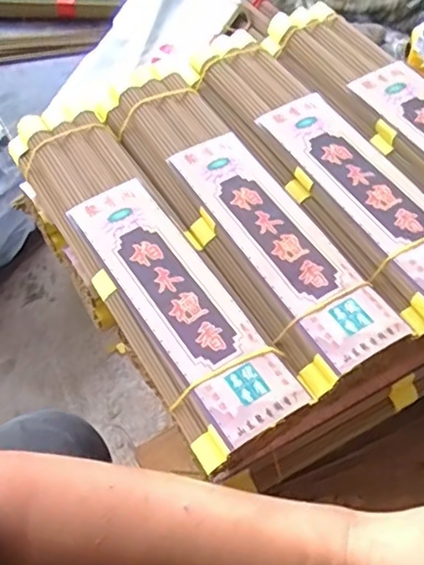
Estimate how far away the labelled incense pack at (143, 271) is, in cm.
44.7
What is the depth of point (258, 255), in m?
0.45
